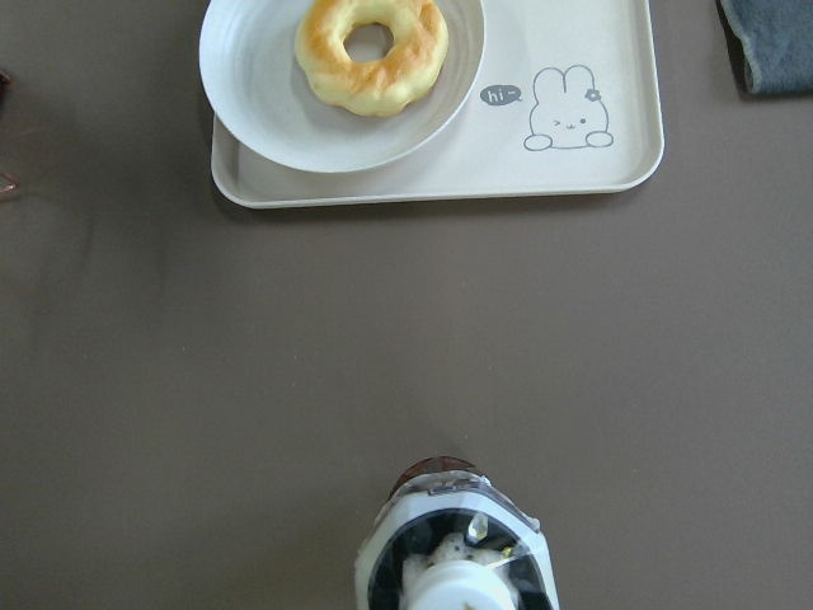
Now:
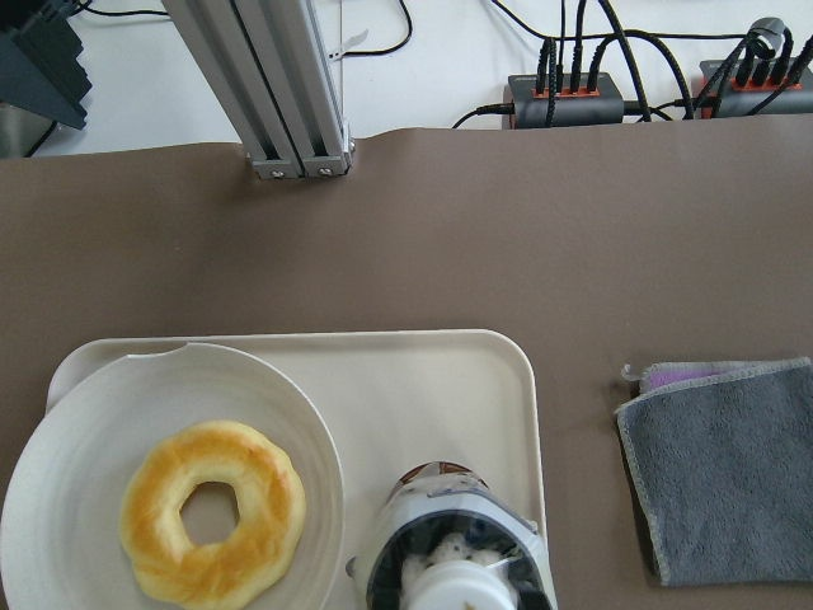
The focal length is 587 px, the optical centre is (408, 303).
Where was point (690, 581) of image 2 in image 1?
[779, 82]
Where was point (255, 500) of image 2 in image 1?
[409, 19]
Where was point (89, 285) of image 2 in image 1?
out of view
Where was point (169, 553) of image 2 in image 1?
[341, 59]
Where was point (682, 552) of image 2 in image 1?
[772, 59]
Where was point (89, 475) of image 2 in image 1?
[261, 37]
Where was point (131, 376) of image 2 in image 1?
out of view
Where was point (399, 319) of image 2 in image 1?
out of view
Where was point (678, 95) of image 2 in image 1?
out of view
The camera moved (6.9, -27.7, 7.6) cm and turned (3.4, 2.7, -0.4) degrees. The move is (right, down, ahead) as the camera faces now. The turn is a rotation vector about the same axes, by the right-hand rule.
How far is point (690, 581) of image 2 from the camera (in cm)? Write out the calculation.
Same point in image 1: (779, 82)
Lens distortion: small
With the camera's turn undone = (779, 82) rotated by (-3.4, -2.7, 0.4) degrees = (736, 129)
Disparity in y = 129 - 581 = -452 px
Pixels from centre = 129 - 303 = -174 px
Depth = (focal length * move down - pixels from centre * move ahead) / disparity = (587 * (-27.7) - (-174) * 7.6) / (-452) = (-16259.9 - (-1322.4)) / (-452) = -14937.5 / (-452) = 33.0 cm
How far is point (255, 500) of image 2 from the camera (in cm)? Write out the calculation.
Same point in image 1: (409, 19)
Lens distortion: small
With the camera's turn undone = (409, 19) rotated by (-3.4, -2.7, 0.4) degrees = (383, 61)
Disparity in y = 61 - 500 = -439 px
Pixels from centre = 61 - 303 = -242 px
Depth = (focal length * move down - pixels from centre * move ahead) / disparity = (587 * (-27.7) - (-242) * 7.6) / (-439) = (-16259.9 - (-1839.2)) / (-439) = -14420.7 / (-439) = 32.8 cm
